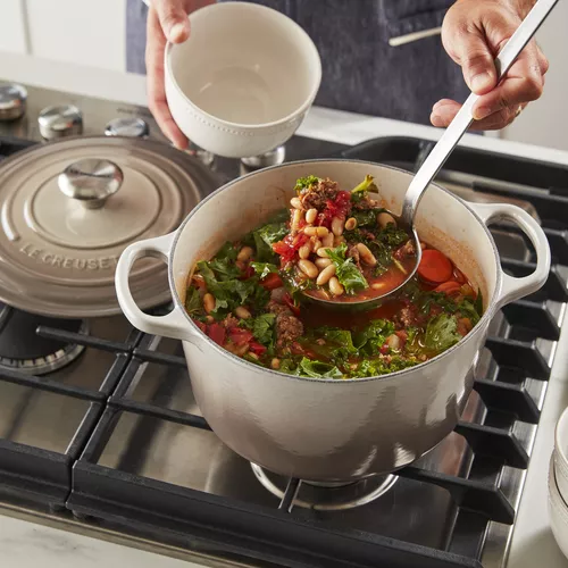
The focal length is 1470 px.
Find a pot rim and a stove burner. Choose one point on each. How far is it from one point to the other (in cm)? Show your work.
Pot rim: pixel (334, 381), depth ≈ 101.8 cm
Stove burner: pixel (328, 491), depth ≈ 116.8 cm
Gap in the image plane ≈ 9.7 cm
Depth gap = 116.8 − 101.8 = 15.0 cm
Distance = √(gap in the image plane² + depth gap²) = √(9.7² + 15.0²) = 17.9 cm
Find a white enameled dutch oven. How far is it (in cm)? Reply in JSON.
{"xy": [331, 406], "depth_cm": 103.8}
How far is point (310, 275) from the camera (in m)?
1.188
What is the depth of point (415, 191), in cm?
120.7
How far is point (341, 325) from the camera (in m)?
1.195
